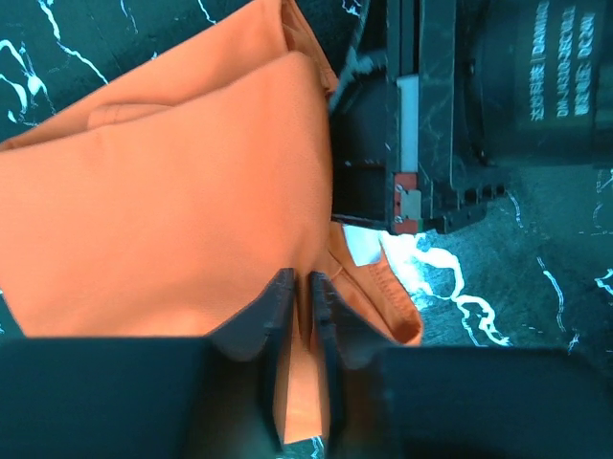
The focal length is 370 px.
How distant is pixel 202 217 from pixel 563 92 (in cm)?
15.5

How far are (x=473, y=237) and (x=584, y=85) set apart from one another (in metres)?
0.14

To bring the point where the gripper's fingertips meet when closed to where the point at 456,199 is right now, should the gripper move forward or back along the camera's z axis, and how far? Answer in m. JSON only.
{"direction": "back", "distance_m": 0.035}

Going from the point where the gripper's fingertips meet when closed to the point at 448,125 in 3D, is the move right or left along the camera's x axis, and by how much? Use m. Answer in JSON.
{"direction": "right", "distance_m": 0.042}

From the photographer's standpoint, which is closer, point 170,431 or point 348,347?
point 170,431

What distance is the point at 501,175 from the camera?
149 mm

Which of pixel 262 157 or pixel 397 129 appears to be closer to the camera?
pixel 397 129

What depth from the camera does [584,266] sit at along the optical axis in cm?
22.1

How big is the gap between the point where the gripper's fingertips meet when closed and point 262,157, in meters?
0.06

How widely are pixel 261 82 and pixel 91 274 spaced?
0.14 m

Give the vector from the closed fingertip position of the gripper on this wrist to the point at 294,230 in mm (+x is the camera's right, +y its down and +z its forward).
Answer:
(-4, -20, 12)

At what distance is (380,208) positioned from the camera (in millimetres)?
149

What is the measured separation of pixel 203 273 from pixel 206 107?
0.276ft

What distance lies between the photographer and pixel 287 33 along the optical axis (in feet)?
0.61

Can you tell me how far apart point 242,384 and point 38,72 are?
0.782 feet

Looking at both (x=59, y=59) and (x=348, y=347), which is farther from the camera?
(x=59, y=59)

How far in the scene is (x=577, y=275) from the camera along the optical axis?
0.732ft

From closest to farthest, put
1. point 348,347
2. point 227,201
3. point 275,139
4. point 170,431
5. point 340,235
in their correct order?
point 170,431
point 348,347
point 275,139
point 227,201
point 340,235

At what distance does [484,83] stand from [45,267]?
0.23m

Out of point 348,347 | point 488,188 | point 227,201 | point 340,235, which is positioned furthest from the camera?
point 340,235

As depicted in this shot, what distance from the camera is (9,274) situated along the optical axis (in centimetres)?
20.4

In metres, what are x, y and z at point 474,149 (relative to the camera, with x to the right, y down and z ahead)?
(0.054, -0.027, 0.120)

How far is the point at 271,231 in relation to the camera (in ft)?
0.59

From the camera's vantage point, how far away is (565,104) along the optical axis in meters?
0.10

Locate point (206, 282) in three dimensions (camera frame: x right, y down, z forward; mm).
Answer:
(-54, 26, 198)

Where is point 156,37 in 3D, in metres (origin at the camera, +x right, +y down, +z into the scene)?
(-0.081, -0.104, 0.197)

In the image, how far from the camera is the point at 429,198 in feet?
0.37
